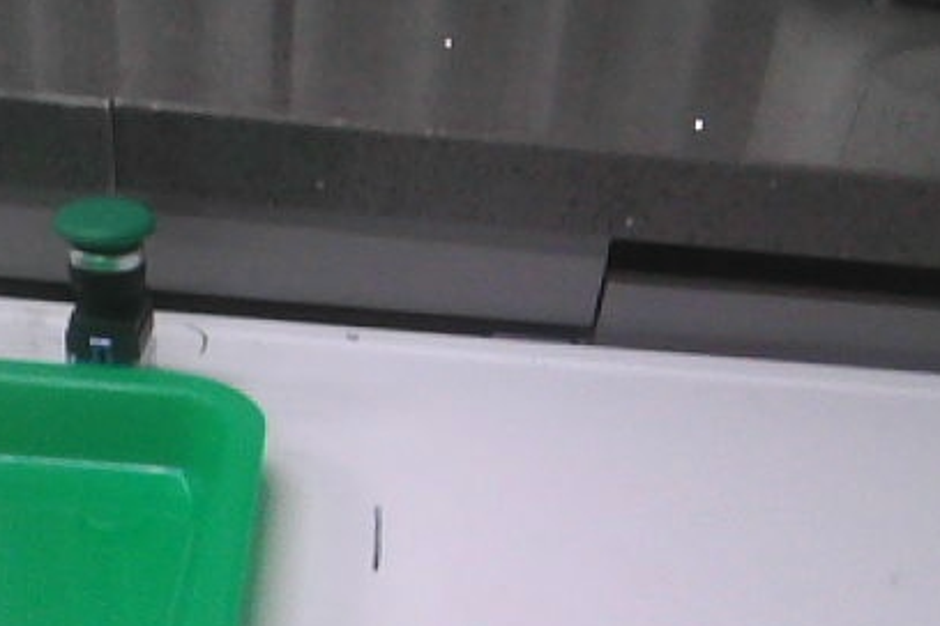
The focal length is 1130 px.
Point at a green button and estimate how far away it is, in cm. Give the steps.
Location: (104, 224)
Opposite edges: (56, 225), (153, 225)
Apparent span = 153 - 56 = 97 px
Real span: about 3.5 cm
Depth = focal length * real span / apparent span = 1130 * 3.5 / 97 = 40.8 cm
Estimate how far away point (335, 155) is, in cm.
48.9
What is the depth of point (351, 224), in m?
0.51
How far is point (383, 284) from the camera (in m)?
0.54
